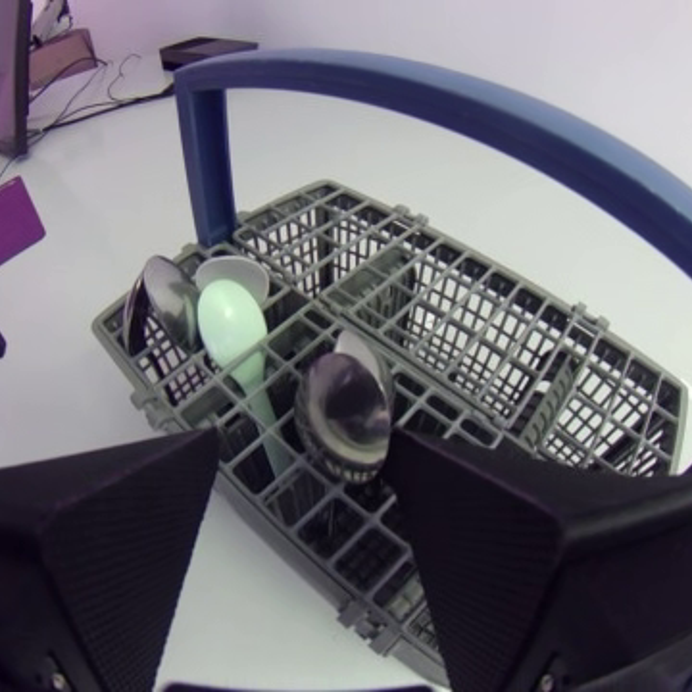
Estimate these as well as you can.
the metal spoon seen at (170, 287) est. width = 1.7 centimetres
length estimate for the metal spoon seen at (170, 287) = 3.6 centimetres
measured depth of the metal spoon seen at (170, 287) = 14.7 centimetres
